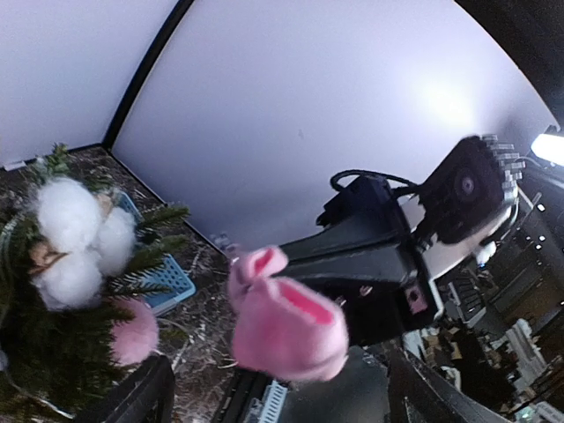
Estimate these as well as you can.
What horizontal direction, left or right, takes the pink felt bow to the pink pom-pom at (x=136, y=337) in this picture?
[1] right
[2] left
Answer:
[2]
Thinking about the pink felt bow, would the pink pom-pom need to go farther away from the camera or closer to the camera to end up in the same spot?
[1] closer
[2] farther
Answer:
[1]
